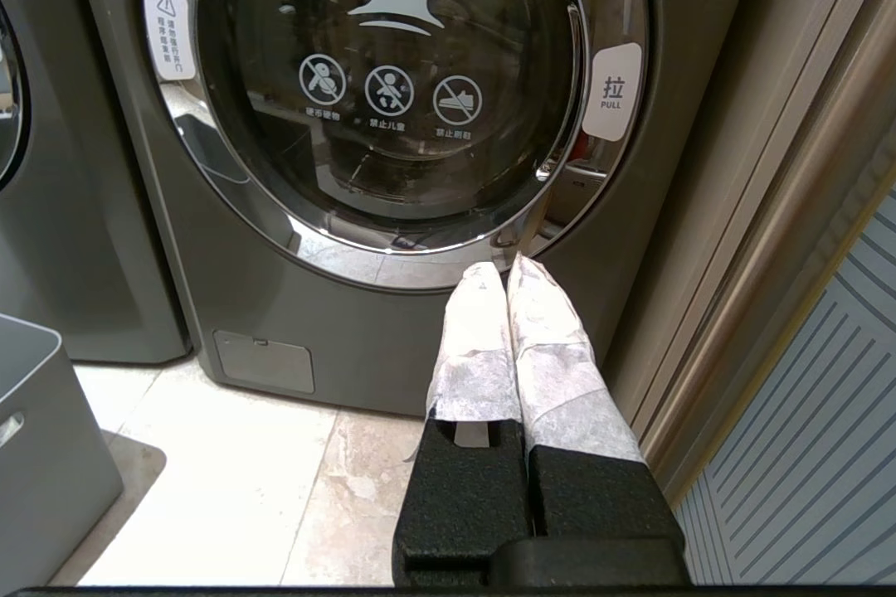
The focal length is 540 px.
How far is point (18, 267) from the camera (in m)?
0.812
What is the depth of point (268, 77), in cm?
59.8
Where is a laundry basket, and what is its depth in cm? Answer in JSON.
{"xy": [13, 515], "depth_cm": 58.8}
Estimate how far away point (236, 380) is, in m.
0.909
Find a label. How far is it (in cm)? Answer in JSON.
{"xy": [618, 60], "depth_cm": 55.5}
